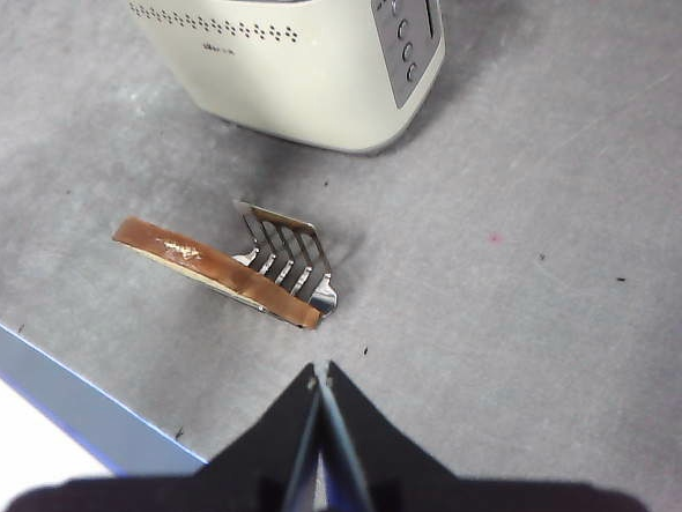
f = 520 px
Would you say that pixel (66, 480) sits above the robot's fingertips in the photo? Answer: no
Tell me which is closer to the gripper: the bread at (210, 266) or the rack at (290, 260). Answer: the bread
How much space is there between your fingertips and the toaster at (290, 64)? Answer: roughly 12.4in
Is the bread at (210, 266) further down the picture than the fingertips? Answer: no
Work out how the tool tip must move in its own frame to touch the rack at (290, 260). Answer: 1.0in left, 3.1in down, 12.5in forward
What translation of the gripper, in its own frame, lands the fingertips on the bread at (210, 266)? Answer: 2.6in left, 1.3in down, 7.1in forward
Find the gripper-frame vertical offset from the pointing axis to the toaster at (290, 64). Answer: 3.1in up
